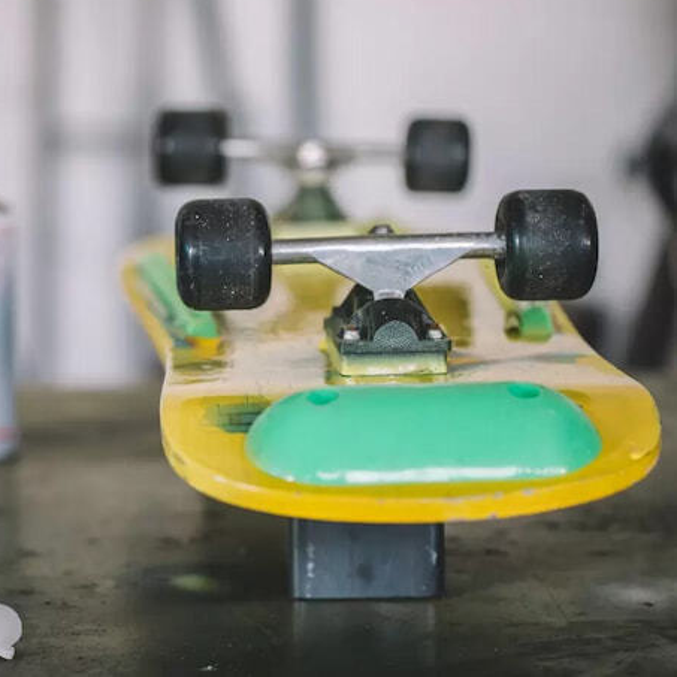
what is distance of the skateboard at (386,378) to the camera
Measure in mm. About 1159 millimeters.
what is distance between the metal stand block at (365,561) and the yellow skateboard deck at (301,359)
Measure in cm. Around 11.9 centimeters.
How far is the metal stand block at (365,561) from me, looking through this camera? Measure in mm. Estimated at 1149 millimeters.
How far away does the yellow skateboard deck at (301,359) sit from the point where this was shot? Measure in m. The yellow skateboard deck at (301,359) sits about 1.209 meters away.
